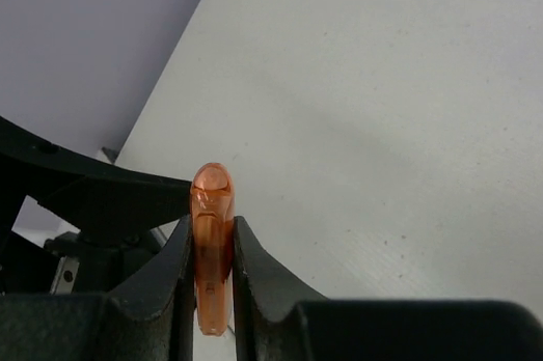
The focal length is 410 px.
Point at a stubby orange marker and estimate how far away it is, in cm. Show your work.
Position in the image: (212, 192)
Endpoints: (194, 249), (231, 249)
Apparent size = 231 - 194 = 37 px
Actual size ≈ 1.1 cm
Distance from the camera = focal length × actual size / apparent size = 410 × 1.1 / 37 = 12.2 cm
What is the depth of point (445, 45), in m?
0.35
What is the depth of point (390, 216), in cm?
34.5
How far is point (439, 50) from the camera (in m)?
0.35
